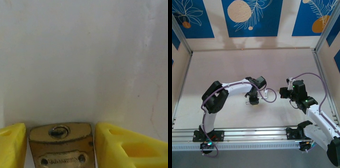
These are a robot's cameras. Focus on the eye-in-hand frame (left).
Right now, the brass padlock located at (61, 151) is 0.012 m from the gripper tips.
